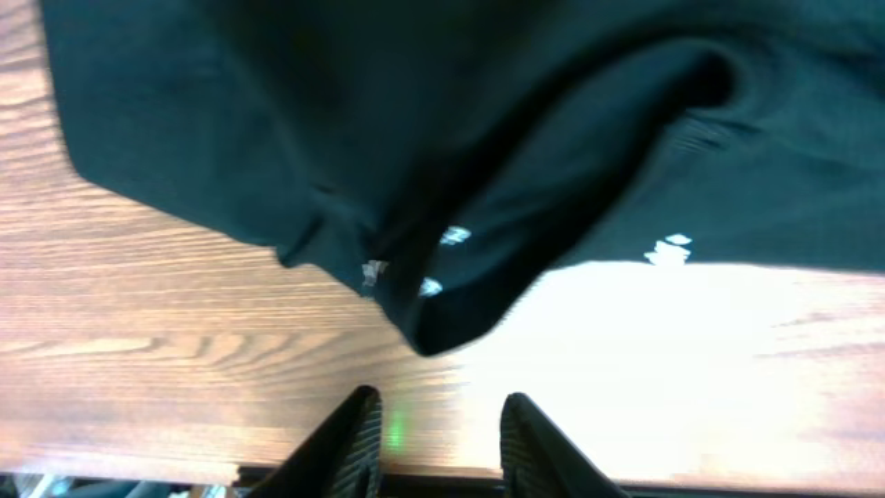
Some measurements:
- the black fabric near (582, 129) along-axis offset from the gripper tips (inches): 2.4
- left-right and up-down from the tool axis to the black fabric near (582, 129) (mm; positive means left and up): -40, 47
